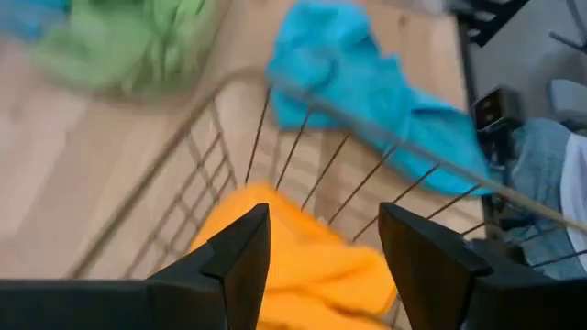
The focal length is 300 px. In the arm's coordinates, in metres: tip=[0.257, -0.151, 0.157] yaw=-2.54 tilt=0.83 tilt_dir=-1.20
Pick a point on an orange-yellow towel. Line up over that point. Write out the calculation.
Orange-yellow towel: at (328, 276)
Spot straight below the gripper: (261, 274)
Gap right in the image ~ 0.045 m
Gap up in the image ~ -0.005 m
Image right, in the arm's axes = (cos(yaw), sin(yaw)) = (cos(-2.54), sin(-2.54)) = (-0.824, -0.566)
Image up, in the arm's axes = (-sin(yaw), cos(yaw)) = (0.566, -0.824)
Move = gap right * image right + gap up * image up = 0.045 * (-0.824, -0.566) + (-0.005) * (0.566, -0.824) = (-0.040, -0.021) m
Target = tip + move = (0.257, -0.151) + (-0.040, -0.021) = (0.217, -0.172) m
Length of the move = sqrt((-0.040)**2 + (-0.021)**2) = 0.045 m
Lined up before the move (within 0.02 m)? 0.045 >= 0.02, so no
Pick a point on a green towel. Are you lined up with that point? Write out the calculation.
Green towel: at (129, 46)
Spot straight below the gripper: (261, 274)
Gap right in the image ~ -0.136 m
Gap up in the image ~ 0.184 m
Image right, in the arm's axes = (cos(yaw), sin(yaw)) = (cos(-2.54), sin(-2.54)) = (-0.824, -0.566)
Image up, in the arm's axes = (-sin(yaw), cos(yaw)) = (0.566, -0.824)
Move = gap right * image right + gap up * image up = -0.136 * (-0.824, -0.566) + 0.184 * (0.566, -0.824) = (0.216, -0.075) m
Target = tip + move = (0.257, -0.151) + (0.216, -0.075) = (0.473, -0.226) m
Length of the move = sqrt(0.216**2 + (-0.075)**2) = 0.229 m
Lined up (within 0.02 m)? 0.229 >= 0.02, so no
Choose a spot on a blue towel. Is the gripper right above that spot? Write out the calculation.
Blue towel: at (326, 59)
Spot straight below the gripper: (261, 274)
Gap right in the image ~ 0.054 m
Gap up in the image ~ 0.219 m
Image right, in the arm's axes = (cos(yaw), sin(yaw)) = (cos(-2.54), sin(-2.54)) = (-0.824, -0.566)
Image up, in the arm's axes = (-sin(yaw), cos(yaw)) = (0.566, -0.824)
Move = gap right * image right + gap up * image up = 0.054 * (-0.824, -0.566) + 0.219 * (0.566, -0.824) = (0.079, -0.211) m
Target = tip + move = (0.257, -0.151) + (0.079, -0.211) = (0.336, -0.362) m
Length of the move = sqrt(0.079**2 + (-0.211)**2) = 0.225 m
Lined up (within 0.02 m)? 0.225 >= 0.02, so no
